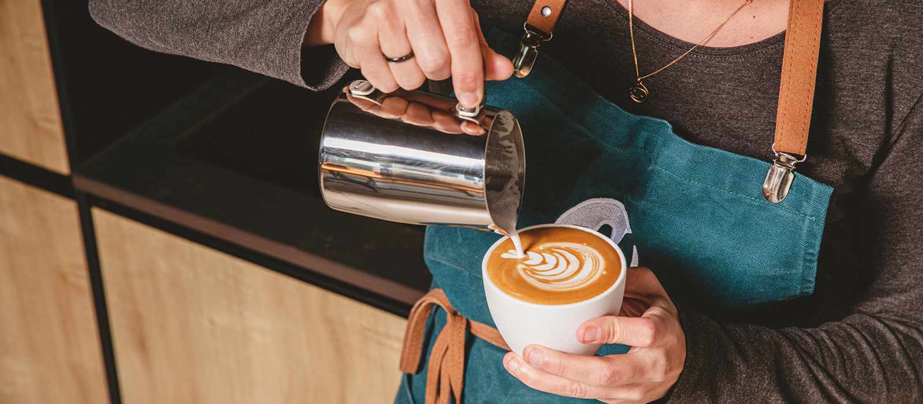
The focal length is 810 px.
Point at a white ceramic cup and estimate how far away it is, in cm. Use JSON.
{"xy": [549, 316], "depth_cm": 51.2}
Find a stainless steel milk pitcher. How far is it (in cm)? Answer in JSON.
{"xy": [421, 160], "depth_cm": 52.0}
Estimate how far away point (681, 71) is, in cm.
61.9
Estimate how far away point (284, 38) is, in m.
0.61
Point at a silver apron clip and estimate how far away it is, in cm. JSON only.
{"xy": [780, 176], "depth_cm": 57.6}
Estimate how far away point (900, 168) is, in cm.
60.5
